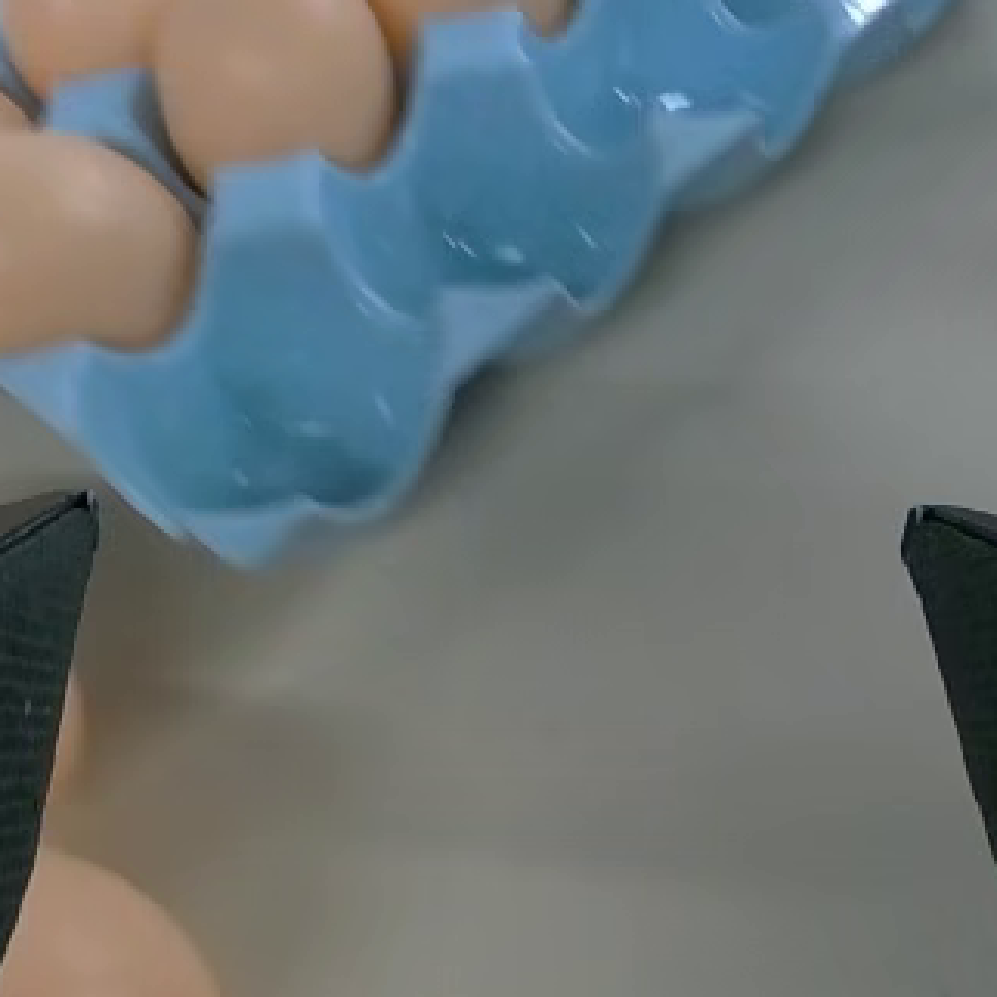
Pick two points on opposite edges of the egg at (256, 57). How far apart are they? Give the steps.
Real size ≈ 3.5 cm
Edges: (155, 66), (389, 47)
Apparent size = sqrt((389 - 155)^2 + (66 - 47)^2) = 235 px
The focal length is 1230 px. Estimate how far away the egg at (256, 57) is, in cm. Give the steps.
Distance from the camera = focal length * real size / apparent size = 1230 * 3.5 / 235 = 18.3 cm
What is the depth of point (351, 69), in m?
0.18
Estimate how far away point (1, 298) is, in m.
0.17
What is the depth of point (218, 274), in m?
0.17
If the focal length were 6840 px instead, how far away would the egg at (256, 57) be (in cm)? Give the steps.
Distance from the camera = focal length * real size / apparent size = 6840 * 3.5 / 235 = 101.9 cm
